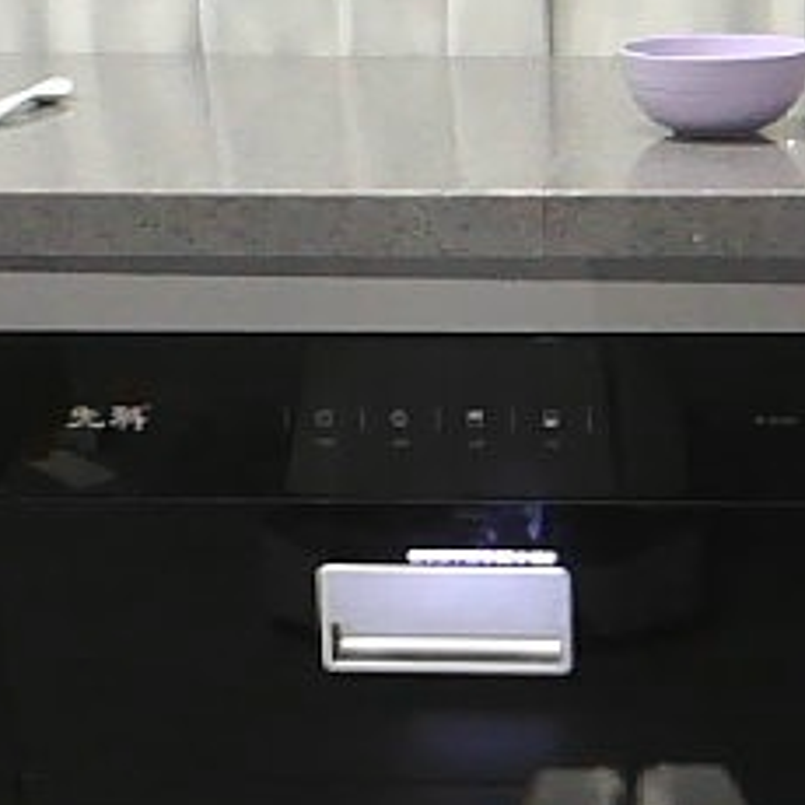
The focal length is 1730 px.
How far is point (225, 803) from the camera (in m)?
1.175
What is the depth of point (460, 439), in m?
1.077
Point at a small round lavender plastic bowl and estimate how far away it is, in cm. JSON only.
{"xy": [701, 82], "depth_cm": 112.3}
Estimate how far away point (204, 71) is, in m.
1.500
